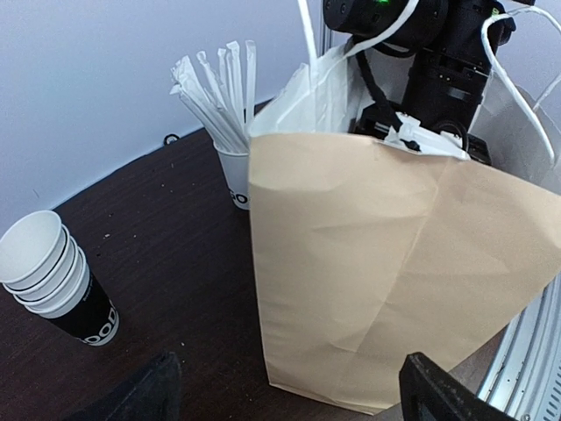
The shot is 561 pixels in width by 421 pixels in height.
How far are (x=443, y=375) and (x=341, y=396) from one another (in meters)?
0.180

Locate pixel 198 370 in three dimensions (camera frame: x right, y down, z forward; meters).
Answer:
(-0.096, 0.162, 0.278)

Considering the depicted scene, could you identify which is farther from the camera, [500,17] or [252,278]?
[252,278]

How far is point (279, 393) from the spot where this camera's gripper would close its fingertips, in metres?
0.210

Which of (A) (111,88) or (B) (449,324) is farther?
(A) (111,88)

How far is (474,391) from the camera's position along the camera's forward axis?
24.4cm

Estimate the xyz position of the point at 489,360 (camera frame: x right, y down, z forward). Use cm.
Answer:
(23.9, 16.7, 26.7)

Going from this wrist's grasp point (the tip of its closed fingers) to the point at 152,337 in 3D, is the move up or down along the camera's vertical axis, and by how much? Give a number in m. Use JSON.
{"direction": "down", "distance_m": 0.085}

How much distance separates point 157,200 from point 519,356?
59.1 centimetres

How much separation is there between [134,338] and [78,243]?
22.0 cm

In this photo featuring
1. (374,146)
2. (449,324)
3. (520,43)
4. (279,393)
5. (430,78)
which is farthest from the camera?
(520,43)

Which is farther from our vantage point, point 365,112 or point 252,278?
point 252,278

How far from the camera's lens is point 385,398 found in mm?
203

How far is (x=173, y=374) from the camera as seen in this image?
0.089m

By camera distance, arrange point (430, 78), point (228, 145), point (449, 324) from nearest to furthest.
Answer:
point (449, 324) → point (430, 78) → point (228, 145)

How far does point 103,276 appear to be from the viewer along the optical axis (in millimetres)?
360

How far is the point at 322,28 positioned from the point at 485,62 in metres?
0.801

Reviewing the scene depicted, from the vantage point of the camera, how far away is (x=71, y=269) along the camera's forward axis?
22.0 centimetres

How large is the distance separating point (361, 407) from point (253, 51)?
0.440m

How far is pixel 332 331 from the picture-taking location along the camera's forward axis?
0.469 feet

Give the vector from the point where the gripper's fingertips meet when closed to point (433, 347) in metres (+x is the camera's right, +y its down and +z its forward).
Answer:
(0.073, 0.013, 0.036)

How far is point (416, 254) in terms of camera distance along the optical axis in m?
0.098

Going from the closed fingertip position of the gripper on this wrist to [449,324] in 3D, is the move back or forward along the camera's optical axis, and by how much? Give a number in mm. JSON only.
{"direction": "forward", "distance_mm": 22}

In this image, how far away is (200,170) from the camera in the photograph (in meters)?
0.529

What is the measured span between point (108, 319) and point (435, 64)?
394 millimetres

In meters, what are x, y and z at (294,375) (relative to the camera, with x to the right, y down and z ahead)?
(0.005, 0.126, 0.215)

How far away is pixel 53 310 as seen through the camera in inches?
8.15
